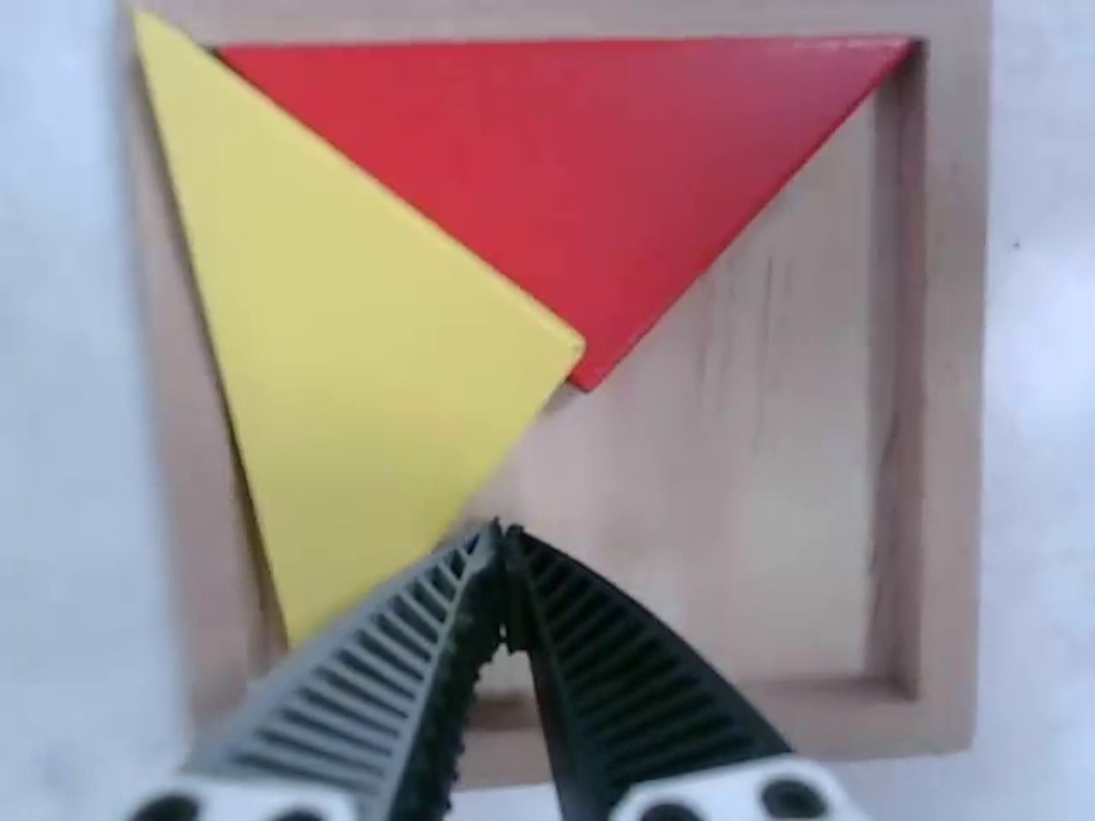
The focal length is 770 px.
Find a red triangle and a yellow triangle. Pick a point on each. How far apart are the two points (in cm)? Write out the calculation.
Red triangle: pixel (582, 171), depth ≈ 11.2 cm
Yellow triangle: pixel (361, 360), depth ≈ 11.2 cm
Offset across the image ≈ 4.2 cm
Depth offset = 11.2 − 11.2 = 0.0 cm
Distance = √(offset across the image² + depth offset²) = √(4.2² + 0.0²) = 4.2 cm
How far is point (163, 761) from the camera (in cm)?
12.3
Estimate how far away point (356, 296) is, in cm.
11.1
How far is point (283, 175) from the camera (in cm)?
10.8
